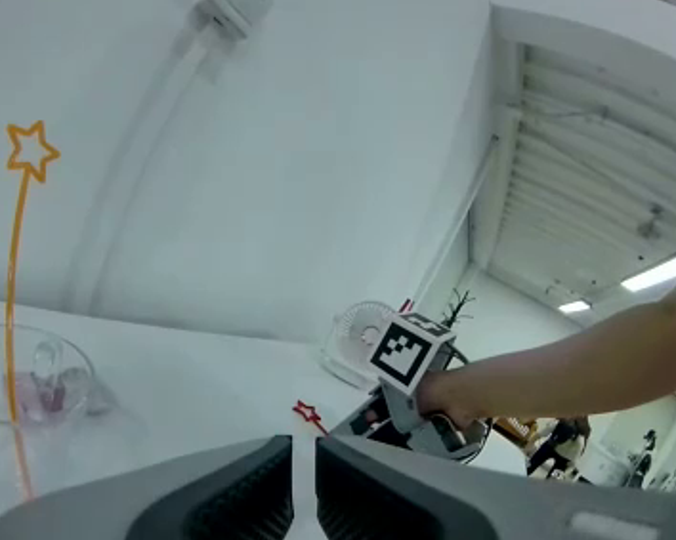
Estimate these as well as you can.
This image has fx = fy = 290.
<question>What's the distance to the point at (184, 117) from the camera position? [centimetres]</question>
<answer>The depth is 37.2 centimetres.</answer>
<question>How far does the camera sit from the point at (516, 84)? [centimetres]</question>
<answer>Around 155.0 centimetres.</answer>
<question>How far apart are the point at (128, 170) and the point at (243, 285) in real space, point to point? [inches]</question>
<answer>Just about 13.5 inches.</answer>
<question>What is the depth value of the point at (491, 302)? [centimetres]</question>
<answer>I'd say 463.4 centimetres.</answer>
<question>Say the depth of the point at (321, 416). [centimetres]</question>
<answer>It's about 40.2 centimetres away.</answer>
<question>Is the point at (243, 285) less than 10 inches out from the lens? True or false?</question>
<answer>false</answer>
